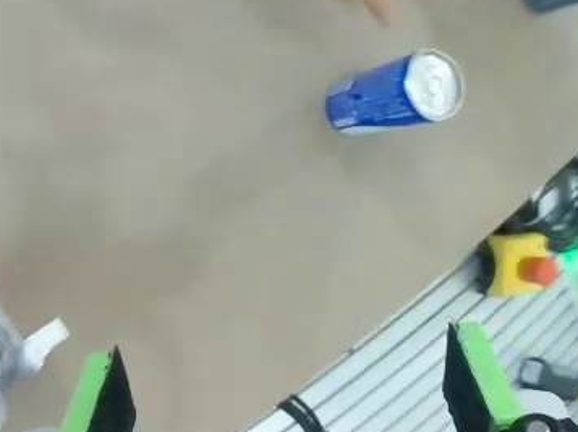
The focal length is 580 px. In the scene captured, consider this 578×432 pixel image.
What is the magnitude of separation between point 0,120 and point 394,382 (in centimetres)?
54.8

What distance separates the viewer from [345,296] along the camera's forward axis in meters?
0.53

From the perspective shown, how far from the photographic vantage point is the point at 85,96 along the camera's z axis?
440 millimetres

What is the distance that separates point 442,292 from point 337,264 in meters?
0.27

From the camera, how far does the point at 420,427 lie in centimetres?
73.4

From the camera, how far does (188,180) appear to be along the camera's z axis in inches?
18.67

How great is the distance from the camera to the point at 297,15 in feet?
1.66

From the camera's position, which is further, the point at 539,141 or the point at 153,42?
the point at 539,141

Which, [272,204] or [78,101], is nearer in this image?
[78,101]

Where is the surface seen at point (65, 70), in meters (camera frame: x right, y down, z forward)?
(-0.178, -0.115, 0.434)

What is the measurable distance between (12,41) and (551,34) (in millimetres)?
575

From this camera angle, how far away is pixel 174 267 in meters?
0.47

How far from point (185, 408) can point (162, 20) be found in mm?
330

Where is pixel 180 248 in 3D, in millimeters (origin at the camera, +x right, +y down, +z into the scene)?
(-89, 27, 474)

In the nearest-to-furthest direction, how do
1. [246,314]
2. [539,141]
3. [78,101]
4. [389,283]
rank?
[78,101]
[246,314]
[389,283]
[539,141]

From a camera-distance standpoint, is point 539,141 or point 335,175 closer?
point 335,175

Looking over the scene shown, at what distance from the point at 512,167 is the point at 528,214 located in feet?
0.59

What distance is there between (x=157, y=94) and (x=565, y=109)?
1.540 ft

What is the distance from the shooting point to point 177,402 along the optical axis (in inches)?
18.76

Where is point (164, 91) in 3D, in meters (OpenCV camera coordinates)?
(-0.102, -0.102, 0.464)

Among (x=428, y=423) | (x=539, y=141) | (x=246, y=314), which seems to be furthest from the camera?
(x=428, y=423)

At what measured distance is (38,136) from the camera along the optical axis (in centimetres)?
42.8

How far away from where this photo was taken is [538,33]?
615 millimetres
